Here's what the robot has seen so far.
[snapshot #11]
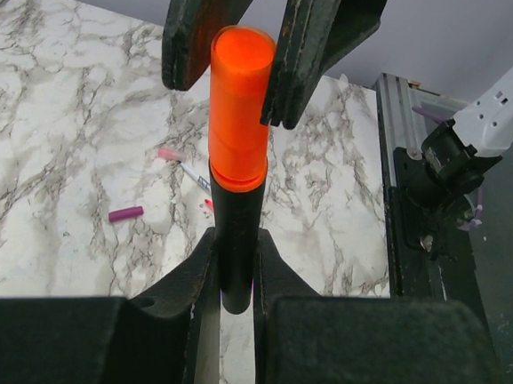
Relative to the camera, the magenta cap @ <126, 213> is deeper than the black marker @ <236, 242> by 31 centimeters.
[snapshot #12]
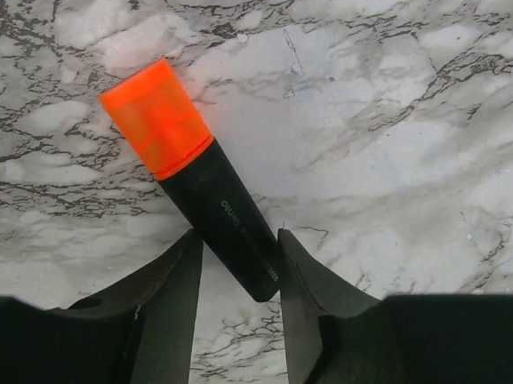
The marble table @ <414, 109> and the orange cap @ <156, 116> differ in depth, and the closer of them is the orange cap.
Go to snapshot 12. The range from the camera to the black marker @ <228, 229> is 13 centimeters.
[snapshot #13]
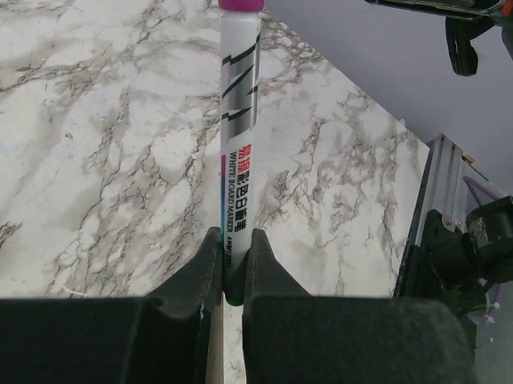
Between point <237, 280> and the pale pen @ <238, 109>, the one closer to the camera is the pale pen @ <238, 109>.
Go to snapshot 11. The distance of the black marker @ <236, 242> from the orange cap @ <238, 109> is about 5 centimeters.
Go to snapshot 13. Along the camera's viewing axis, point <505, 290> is 56 centimeters out.
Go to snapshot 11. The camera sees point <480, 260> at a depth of 53 centimeters.
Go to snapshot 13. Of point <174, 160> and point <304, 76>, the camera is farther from point <304, 76>.
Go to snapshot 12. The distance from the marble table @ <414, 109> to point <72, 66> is 13 centimeters.
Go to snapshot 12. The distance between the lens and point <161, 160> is 12 centimeters.
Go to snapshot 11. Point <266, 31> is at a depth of 69 centimeters.
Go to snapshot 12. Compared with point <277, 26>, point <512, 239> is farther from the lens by 6 centimeters.
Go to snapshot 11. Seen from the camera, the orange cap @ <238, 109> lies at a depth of 8 centimeters.
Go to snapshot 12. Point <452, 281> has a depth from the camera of 19 centimeters.
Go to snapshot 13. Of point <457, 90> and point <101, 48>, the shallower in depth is point <101, 48>.
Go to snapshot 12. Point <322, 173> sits 15 centimeters from the camera.
